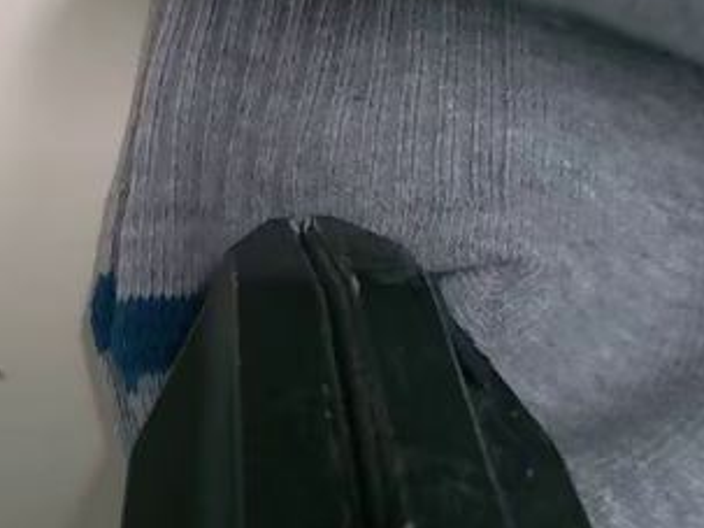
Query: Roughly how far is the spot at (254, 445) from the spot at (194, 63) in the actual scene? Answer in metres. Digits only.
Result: 0.052
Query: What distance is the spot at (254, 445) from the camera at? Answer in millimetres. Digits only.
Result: 62
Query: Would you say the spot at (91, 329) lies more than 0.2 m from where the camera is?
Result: no
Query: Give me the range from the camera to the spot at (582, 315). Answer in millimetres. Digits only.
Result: 102
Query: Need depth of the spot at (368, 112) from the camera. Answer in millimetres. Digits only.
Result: 102
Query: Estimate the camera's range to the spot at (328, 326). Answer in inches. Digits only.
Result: 2.9
